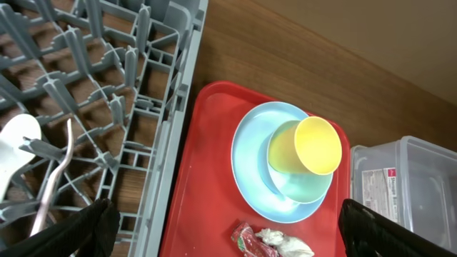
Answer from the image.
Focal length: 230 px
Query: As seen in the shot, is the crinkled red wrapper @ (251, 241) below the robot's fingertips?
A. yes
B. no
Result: A. yes
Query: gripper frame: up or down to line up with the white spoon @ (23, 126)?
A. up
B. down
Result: B. down
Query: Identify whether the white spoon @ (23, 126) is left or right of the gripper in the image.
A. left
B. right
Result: A. left
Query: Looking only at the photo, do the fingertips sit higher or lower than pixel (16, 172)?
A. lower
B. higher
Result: A. lower
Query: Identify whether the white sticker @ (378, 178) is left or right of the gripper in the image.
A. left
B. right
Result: B. right
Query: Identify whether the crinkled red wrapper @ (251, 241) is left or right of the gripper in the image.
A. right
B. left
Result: A. right
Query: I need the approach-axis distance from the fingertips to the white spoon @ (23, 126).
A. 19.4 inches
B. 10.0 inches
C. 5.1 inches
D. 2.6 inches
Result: C. 5.1 inches
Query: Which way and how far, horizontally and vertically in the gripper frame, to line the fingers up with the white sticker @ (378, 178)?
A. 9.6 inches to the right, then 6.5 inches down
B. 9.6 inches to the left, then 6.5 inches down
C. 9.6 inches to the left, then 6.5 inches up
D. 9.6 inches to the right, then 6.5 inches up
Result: A. 9.6 inches to the right, then 6.5 inches down
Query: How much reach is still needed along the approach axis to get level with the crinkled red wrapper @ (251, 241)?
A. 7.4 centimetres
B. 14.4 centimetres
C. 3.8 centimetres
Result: B. 14.4 centimetres
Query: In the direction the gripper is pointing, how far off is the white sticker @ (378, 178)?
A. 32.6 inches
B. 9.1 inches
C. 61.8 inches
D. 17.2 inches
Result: B. 9.1 inches
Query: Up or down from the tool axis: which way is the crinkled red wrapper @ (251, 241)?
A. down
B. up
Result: A. down
